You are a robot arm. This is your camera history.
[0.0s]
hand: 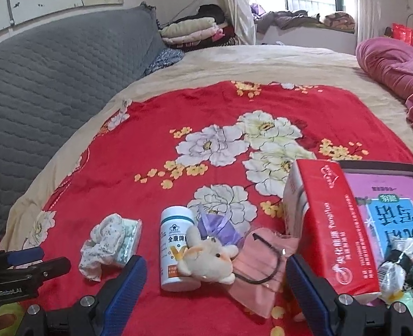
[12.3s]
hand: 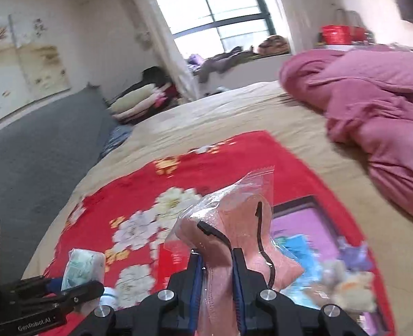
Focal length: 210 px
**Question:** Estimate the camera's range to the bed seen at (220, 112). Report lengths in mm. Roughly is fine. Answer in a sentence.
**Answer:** In camera coordinates, the bed seen at (220, 112) has a depth of 1248 mm.

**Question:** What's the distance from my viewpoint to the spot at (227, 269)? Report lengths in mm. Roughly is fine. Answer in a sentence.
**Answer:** The scene depth at the spot at (227, 269) is 100 mm.

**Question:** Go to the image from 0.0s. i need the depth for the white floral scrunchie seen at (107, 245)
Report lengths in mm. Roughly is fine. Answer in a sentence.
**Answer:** The white floral scrunchie seen at (107, 245) has a depth from the camera of 252 mm.

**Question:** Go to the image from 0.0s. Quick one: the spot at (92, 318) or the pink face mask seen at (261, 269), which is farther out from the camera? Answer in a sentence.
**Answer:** From the camera's viewpoint, the farther of the pink face mask seen at (261, 269) and the spot at (92, 318) is the pink face mask seen at (261, 269).

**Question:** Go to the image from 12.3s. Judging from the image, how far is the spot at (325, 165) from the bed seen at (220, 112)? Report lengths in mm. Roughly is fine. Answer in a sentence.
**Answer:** The distance from the spot at (325, 165) to the bed seen at (220, 112) is 849 mm.

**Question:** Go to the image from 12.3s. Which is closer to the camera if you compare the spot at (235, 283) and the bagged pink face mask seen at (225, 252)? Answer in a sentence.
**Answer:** Of the two, the spot at (235, 283) and the bagged pink face mask seen at (225, 252), the one nearest the camera is the spot at (235, 283).

